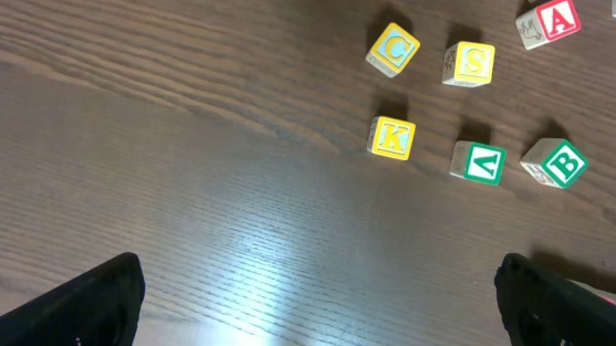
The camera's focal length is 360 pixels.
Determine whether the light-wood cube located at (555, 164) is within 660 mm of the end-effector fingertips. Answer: yep
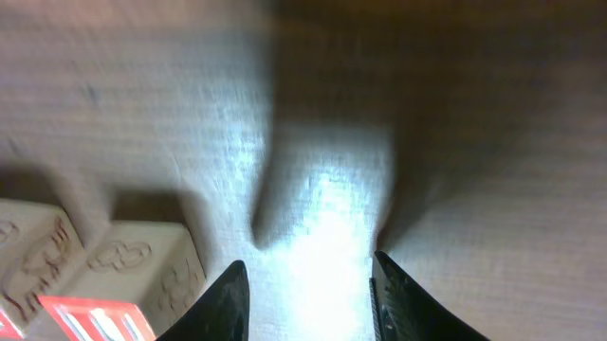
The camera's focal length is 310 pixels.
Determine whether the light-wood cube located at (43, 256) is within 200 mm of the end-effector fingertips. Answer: yep
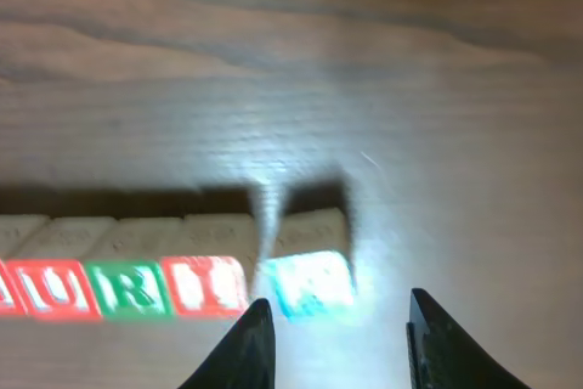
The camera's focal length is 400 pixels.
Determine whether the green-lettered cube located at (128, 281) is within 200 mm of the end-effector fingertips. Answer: yep
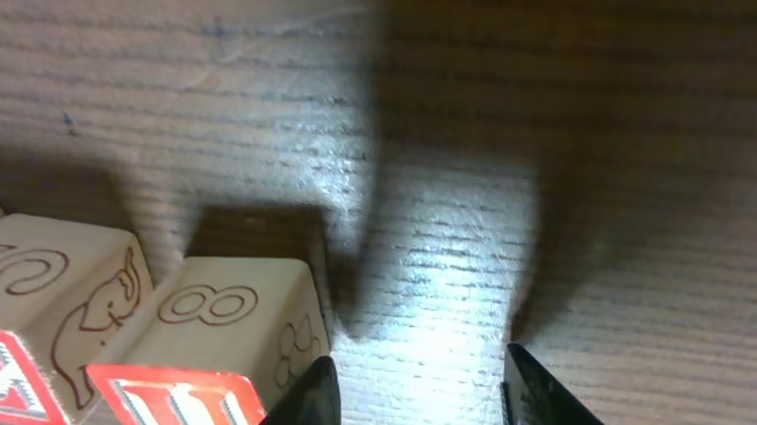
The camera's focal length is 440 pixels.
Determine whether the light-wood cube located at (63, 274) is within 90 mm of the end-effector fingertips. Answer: yep
